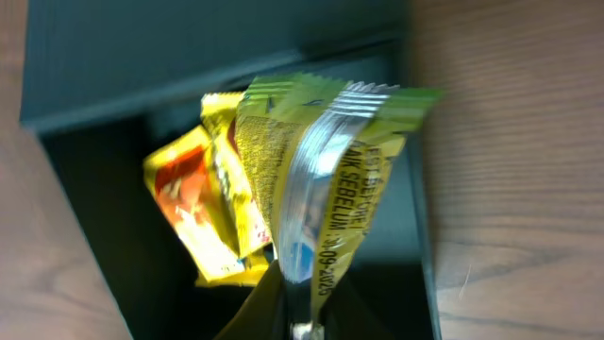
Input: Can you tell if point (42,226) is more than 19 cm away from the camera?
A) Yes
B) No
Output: A
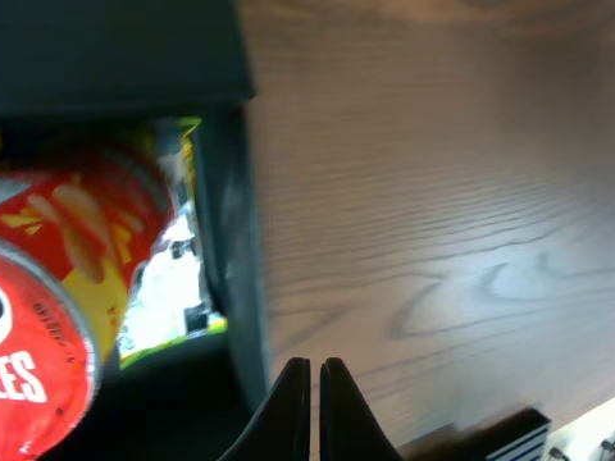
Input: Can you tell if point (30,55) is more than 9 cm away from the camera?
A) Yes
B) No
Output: A
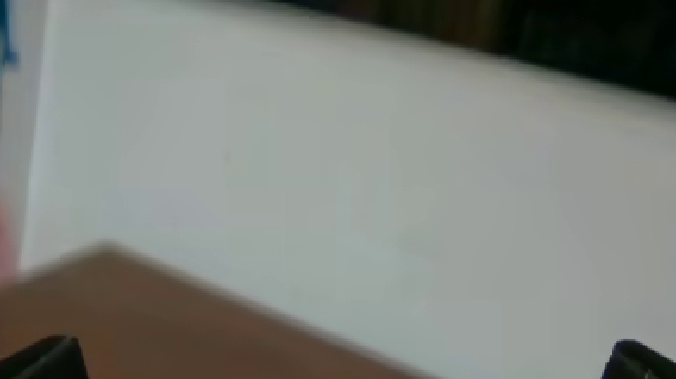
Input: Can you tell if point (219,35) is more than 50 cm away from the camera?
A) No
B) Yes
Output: B
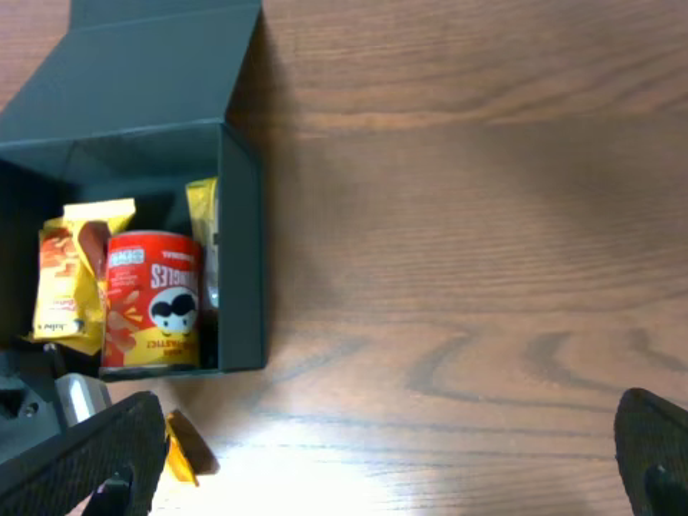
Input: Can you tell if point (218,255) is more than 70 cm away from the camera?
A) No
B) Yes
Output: A
